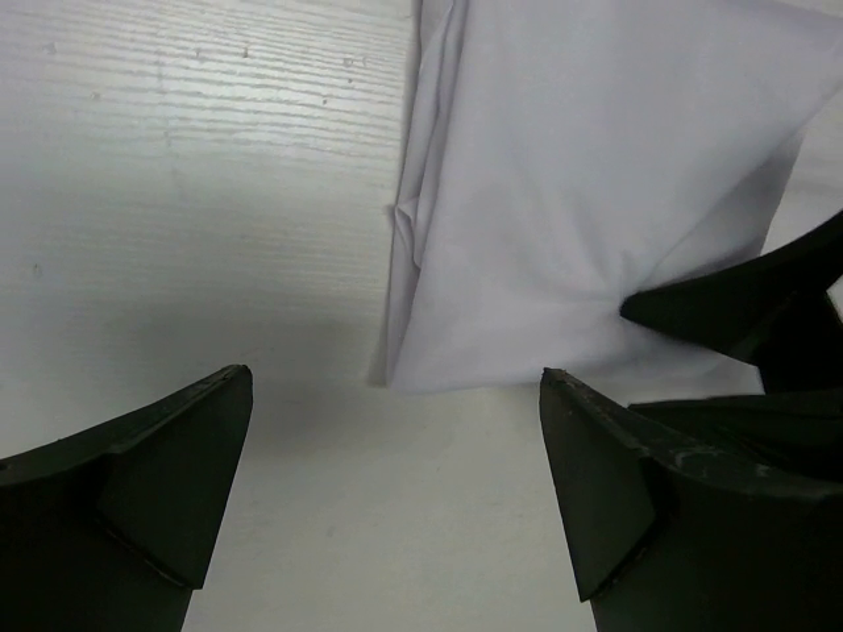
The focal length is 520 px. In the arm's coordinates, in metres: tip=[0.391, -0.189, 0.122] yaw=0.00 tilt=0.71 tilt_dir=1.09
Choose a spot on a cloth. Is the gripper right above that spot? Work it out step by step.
Cloth: at (603, 145)
Where the gripper would land: (318, 299)
Error right in the image ≈ 0.152 m
Error up in the image ≈ 0.073 m
Image right, in the arm's axes = (cos(yaw), sin(yaw)) = (cos(0.00), sin(0.00)) = (1.000, 0.000)
Image up, in the arm's axes = (-sin(yaw), cos(yaw)) = (0.000, 1.000)
Move = error right × image right + error up × image up = 0.152 × (1.000, 0.000) + 0.073 × (0.000, 1.000) = (0.152, 0.073) m
New position = tip + move = (0.391, -0.189) + (0.152, 0.073) = (0.543, -0.116) m
Length of the move = √(0.152² + 0.073²) = 0.169 m
Lined up (within 0.02 m)? 0.169 ≥ 0.02, so no
